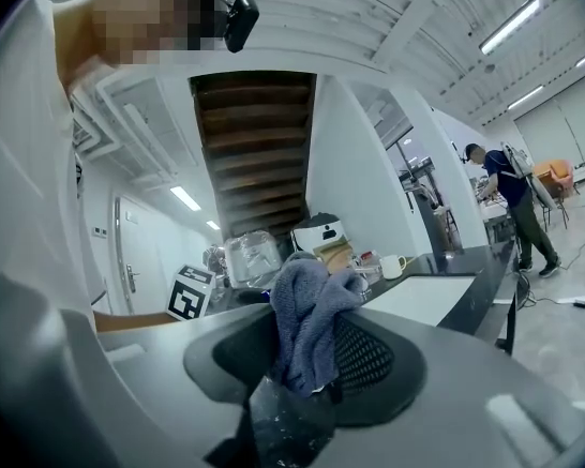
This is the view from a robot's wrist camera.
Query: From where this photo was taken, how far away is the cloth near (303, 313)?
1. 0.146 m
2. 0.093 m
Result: 2
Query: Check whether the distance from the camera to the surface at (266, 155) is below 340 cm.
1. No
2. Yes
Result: 2
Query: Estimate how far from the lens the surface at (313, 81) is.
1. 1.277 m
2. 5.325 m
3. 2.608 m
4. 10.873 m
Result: 1
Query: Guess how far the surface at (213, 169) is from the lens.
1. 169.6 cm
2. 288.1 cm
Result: 1
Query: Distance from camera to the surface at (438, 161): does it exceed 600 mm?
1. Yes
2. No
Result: 1
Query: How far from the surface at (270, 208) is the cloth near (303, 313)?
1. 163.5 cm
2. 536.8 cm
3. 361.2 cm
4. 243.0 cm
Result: 4
